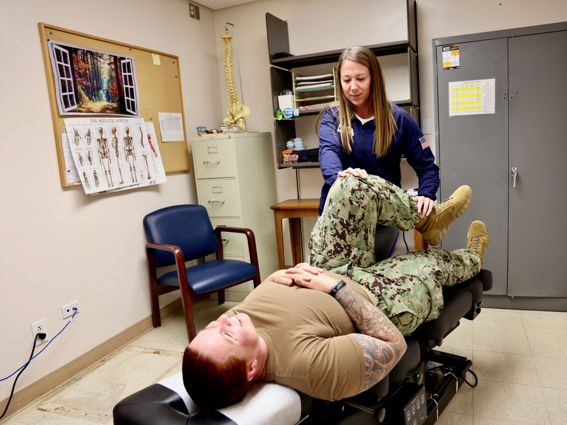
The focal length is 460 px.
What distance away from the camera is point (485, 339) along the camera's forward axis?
2.60 meters

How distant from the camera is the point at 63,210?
2506mm

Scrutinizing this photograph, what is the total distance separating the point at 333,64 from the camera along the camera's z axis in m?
3.52

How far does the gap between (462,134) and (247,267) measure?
1.63m

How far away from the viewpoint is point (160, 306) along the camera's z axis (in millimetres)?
3220

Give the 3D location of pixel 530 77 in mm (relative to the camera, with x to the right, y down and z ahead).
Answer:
(1494, -816, 2718)

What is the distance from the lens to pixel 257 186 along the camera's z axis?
3.56m

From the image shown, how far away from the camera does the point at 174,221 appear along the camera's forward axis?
10.1ft

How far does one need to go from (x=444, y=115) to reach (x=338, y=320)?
1.97 m

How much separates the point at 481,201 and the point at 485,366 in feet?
3.58

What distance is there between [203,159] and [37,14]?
1368 millimetres

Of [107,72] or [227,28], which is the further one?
[227,28]

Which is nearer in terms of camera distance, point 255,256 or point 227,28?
point 255,256

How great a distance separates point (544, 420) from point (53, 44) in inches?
116

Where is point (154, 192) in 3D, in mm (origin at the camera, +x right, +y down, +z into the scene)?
(-889, -141, 3161)

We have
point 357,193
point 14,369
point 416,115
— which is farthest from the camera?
point 416,115

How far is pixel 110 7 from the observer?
2841 millimetres

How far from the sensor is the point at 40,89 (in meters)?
2.40

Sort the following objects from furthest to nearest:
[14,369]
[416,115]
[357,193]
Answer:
[416,115] > [14,369] > [357,193]

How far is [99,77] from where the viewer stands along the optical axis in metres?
2.72

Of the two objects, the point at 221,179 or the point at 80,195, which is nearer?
the point at 80,195

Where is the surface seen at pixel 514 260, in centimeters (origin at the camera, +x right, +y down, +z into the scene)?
(150, 31, 293)

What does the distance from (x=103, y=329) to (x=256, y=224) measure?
131 cm
